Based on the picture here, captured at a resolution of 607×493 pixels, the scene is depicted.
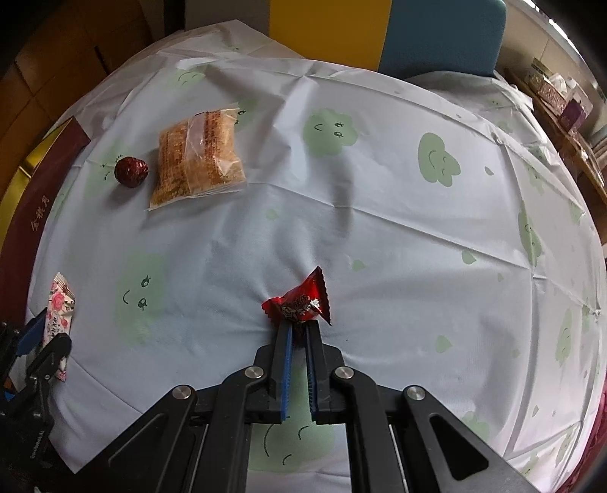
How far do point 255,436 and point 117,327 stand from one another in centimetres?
10.8

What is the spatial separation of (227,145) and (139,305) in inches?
4.80

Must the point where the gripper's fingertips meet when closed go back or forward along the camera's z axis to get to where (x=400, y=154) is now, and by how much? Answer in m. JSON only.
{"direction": "forward", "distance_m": 0.031}

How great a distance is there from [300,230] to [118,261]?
13.0cm

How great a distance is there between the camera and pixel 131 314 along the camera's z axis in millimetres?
118

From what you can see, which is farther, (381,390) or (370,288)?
(370,288)

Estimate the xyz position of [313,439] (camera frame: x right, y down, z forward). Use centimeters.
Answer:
(0.8, 9.2, 9.7)

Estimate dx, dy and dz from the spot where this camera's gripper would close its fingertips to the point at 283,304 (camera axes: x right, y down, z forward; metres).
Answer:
(-0.008, -0.017, -0.015)

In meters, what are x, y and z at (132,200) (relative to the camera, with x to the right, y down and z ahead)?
(-0.131, -0.050, 0.145)

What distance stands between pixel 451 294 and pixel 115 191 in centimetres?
27.0

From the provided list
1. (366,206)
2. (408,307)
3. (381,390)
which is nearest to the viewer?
(381,390)

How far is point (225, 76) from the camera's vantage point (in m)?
0.195

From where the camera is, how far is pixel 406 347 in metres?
0.115

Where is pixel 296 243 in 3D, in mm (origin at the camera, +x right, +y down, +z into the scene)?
(-1, -12, 135)

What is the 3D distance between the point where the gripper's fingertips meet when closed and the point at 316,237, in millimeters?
53

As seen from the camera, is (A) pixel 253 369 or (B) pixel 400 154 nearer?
(A) pixel 253 369

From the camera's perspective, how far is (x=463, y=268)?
129 millimetres

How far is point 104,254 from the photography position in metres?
0.131

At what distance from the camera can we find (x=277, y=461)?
9.1cm

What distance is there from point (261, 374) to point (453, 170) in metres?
0.207

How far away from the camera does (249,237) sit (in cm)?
13.5

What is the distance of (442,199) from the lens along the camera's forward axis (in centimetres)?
14.7

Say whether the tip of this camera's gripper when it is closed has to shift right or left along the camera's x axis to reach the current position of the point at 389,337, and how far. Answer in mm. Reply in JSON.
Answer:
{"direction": "right", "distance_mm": 49}

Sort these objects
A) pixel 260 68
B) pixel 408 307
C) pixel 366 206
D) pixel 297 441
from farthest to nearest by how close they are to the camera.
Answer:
pixel 260 68
pixel 366 206
pixel 408 307
pixel 297 441

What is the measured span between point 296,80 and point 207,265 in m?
0.210

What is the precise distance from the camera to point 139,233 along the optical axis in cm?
13.7
